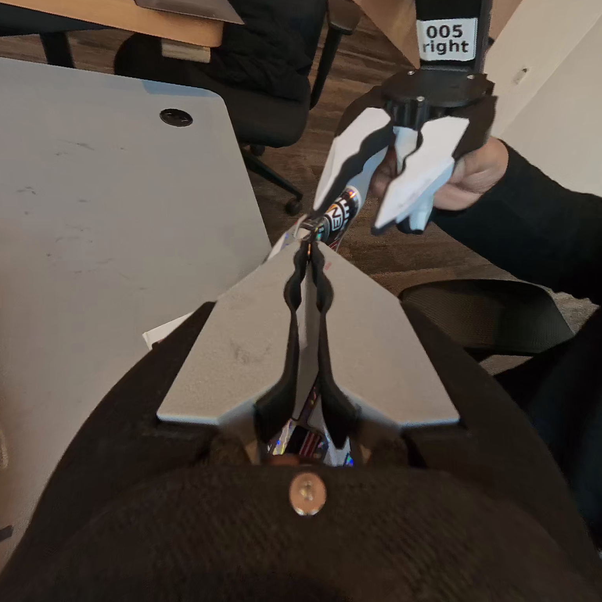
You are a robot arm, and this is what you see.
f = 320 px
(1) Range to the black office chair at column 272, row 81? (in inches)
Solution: 32.4 in
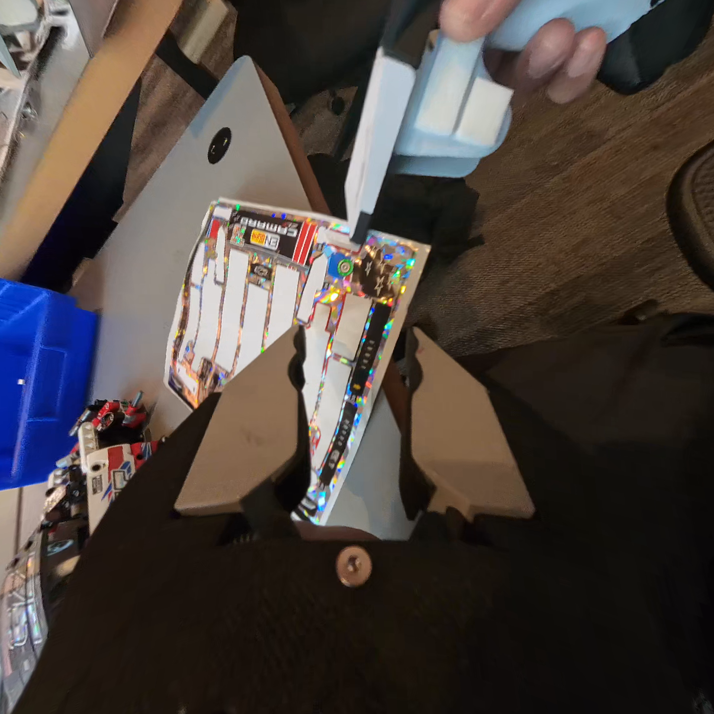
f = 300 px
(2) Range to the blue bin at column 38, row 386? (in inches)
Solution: 12.3 in
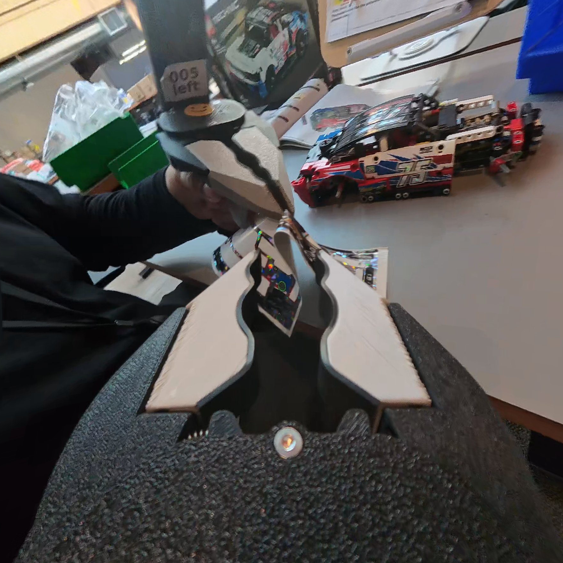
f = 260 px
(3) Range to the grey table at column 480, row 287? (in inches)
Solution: 7.7 in
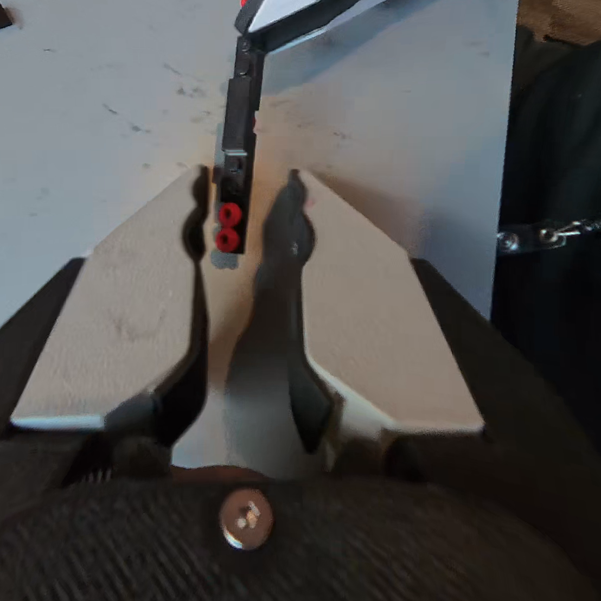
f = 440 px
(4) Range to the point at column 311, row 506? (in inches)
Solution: 2.3 in
